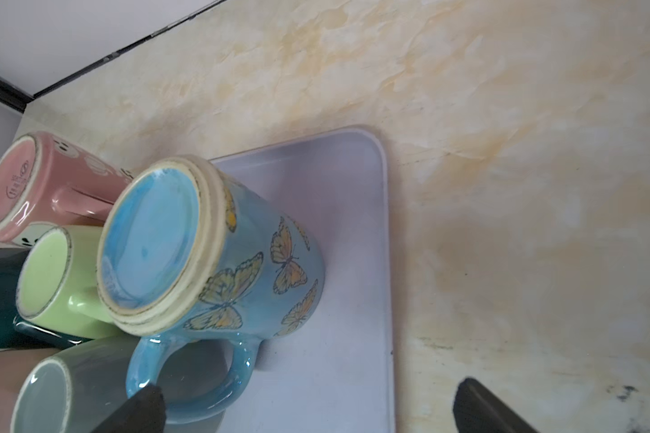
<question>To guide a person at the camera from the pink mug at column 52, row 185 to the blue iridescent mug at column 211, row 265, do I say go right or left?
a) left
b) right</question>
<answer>b)</answer>
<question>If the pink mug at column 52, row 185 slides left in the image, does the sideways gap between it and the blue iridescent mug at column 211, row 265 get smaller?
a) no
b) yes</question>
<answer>a)</answer>
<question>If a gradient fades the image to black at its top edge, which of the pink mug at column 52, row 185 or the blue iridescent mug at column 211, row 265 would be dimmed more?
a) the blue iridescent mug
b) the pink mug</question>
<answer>b)</answer>
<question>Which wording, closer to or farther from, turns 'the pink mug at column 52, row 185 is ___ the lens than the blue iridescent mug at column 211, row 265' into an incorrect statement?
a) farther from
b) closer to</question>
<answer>b)</answer>
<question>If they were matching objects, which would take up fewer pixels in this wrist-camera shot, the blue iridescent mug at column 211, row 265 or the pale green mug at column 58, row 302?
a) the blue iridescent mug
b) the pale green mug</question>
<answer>b)</answer>
